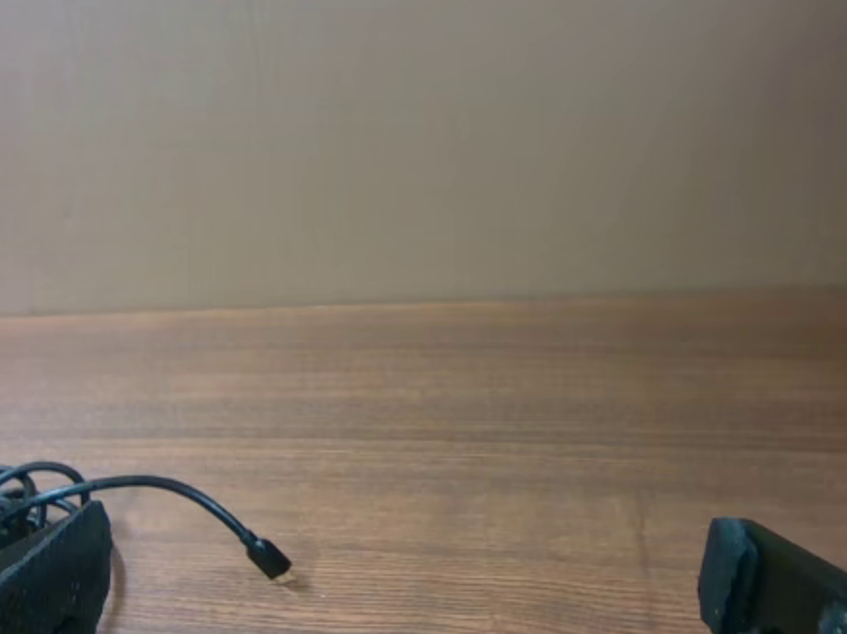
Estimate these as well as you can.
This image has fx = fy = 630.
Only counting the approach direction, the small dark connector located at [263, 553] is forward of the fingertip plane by 6.6 in.
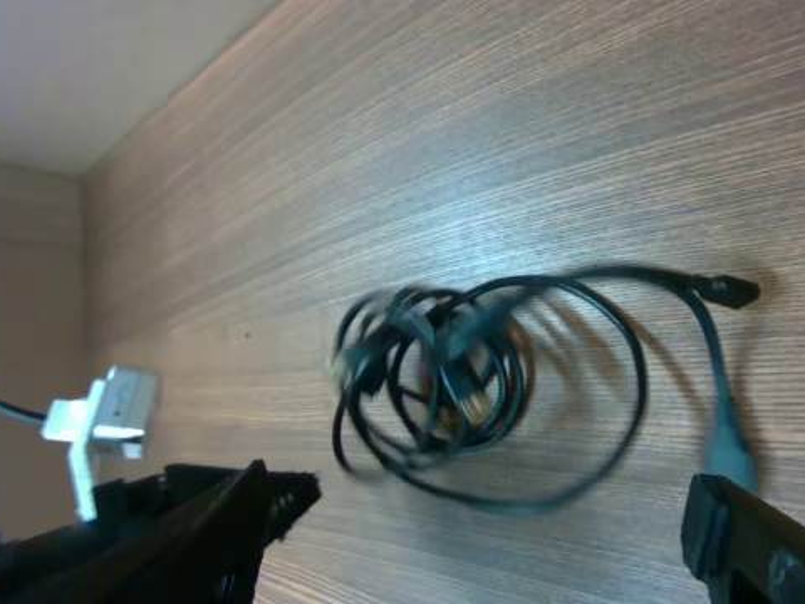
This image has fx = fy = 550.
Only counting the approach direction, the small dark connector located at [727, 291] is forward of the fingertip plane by 6.1 in.
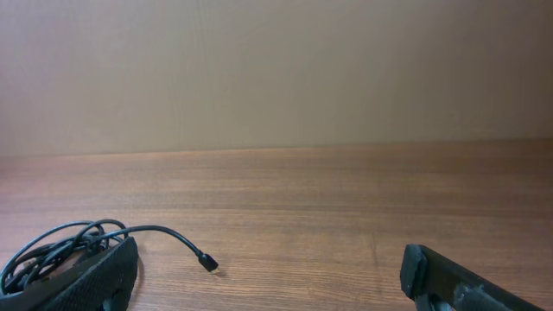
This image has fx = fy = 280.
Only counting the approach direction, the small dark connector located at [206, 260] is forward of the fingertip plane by 6.7 in.
